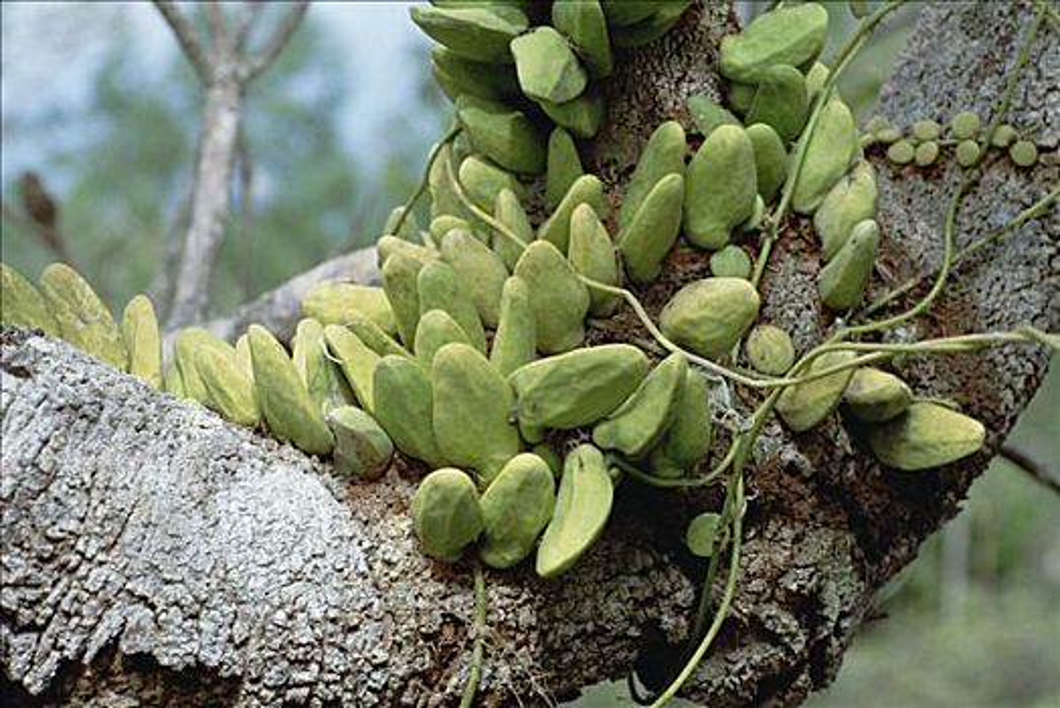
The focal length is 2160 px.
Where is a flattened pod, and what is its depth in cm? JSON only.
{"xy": [472, 411], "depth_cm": 107.0}
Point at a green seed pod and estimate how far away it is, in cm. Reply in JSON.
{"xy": [577, 385], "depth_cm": 107.2}
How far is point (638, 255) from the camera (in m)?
1.161
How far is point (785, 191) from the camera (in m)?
1.206
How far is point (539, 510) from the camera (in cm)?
106.1
